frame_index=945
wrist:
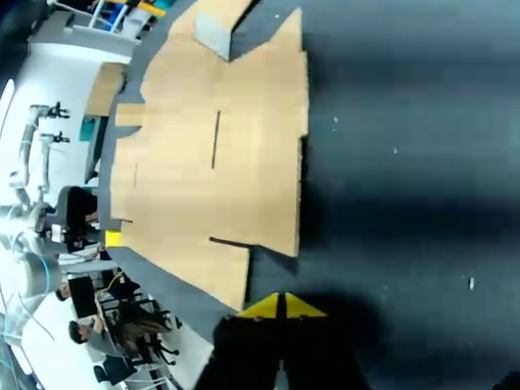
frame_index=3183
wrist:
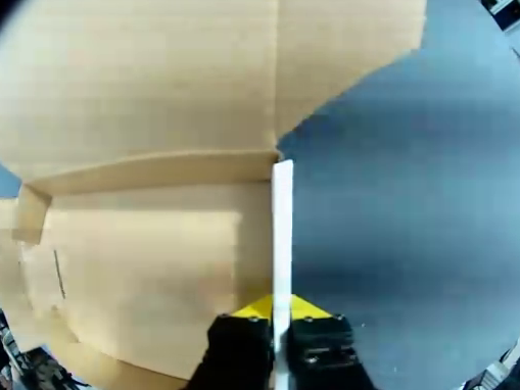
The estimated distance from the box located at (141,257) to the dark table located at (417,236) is 16.7 centimeters.
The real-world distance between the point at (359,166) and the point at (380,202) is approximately 2.3 centimeters.
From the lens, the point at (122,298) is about 11.1 centimeters away.
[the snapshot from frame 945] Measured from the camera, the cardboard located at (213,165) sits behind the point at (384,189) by 7.0 centimeters.
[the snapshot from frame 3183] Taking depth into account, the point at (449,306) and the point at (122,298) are 24.0 centimeters apart.
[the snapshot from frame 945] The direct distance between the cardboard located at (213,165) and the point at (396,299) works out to 13.6 centimeters.
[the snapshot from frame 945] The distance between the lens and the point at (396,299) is 6.9 centimeters.
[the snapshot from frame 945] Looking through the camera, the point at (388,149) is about 7.7 centimeters away.
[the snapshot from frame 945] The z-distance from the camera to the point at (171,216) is 18.4 centimeters.
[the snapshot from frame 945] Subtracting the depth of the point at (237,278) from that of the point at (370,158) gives -4.1 centimeters.
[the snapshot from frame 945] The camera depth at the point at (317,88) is 10.1 centimeters.
